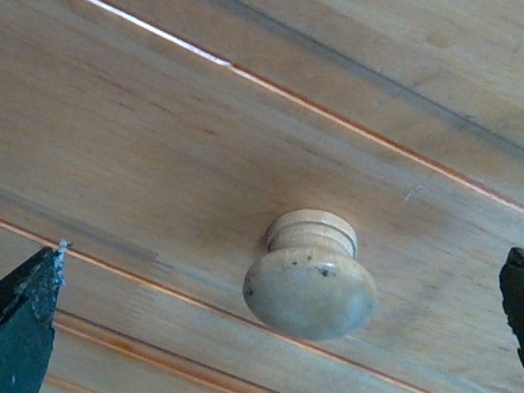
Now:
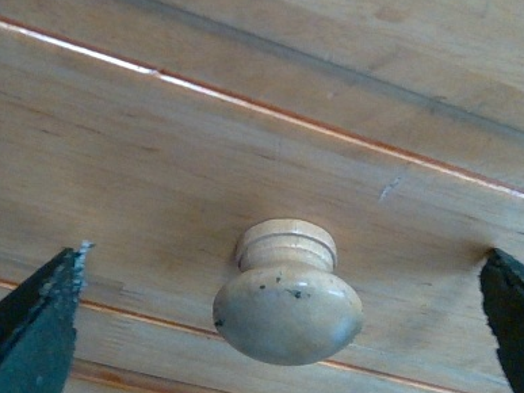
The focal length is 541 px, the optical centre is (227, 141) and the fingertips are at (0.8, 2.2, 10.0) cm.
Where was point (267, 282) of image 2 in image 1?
[299, 259]
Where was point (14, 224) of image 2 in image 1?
[71, 185]
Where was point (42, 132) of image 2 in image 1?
[119, 105]
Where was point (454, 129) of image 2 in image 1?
[477, 146]
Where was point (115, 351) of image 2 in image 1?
[134, 320]
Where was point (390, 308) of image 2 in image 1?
[395, 306]
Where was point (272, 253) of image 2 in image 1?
[302, 237]
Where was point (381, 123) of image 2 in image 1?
[415, 134]
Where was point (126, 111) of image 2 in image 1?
[197, 96]
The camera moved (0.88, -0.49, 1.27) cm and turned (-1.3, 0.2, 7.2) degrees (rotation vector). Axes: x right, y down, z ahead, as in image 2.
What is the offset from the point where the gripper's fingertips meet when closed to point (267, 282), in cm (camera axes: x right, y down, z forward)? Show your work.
Match in image 1: (299, 259)
Lens distortion: small
Corrected for the turn = (299, 259) rotated by (1.3, -0.2, -7.2) degrees = (310, 236)
Shift in y = 236 − 282 = -46 px
Pixels from centre = 236 − 141 = 95 px
Depth = (focal length × move down − pixels from centre × move ahead) / shift = (541 × (-0.49) − 95 × 1.27) / (-46) = (-265.09 − 120.65) / (-46) = -385.74 / (-46) = 8.4 cm
Right of the camera = (x − centre x) × depth / focal length = (267 − 227) × 8.4 / 541 = 0.6 cm
Down from the camera = (y − centre y) × depth / focal length = (282 − 141) × 8.4 / 541 = 2.2 cm
Offset = (right, down, depth) − fingertips = (0.6, 2.2, 8.4) − (0.8, 2.2, 10.0) = (-0.2, 0.0, -1.6) cm
Between the fingers? yes
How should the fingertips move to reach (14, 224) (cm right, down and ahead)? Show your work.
Match in image 1: (71, 185)
Lens distortion: small
Corrected for the turn = (71, 185) rotated by (1.3, -0.2, -7.2) degrees = (75, 192)
Shift in x = 75 − 14 = 61 px
Pixels from centre = 75 − 227 = -152 px
Depth = (focal length × move right − pixels from centre × move ahead) / shift = (541 × 0.88 − (-152) × 1.27) / 61 = (476.08 − (-193.04)) / 61 = 669.12 / 61 = 11.0 cm
Right of the camera = (x − centre x) × depth / focal length = (14 − 227) × 11.0 / 541 = -4.3 cm
Down from the camera = (y − centre y) × depth / focal length = (224 − 141) × 11.0 / 541 = 1.7 cm
Offset = (right, down, depth) − fingertips = (-4.3, 1.7, 11.0) − (0.8, 2.2, 10.0) = (-5.1, -0.5, 1.0) cm
Between the fingers? no
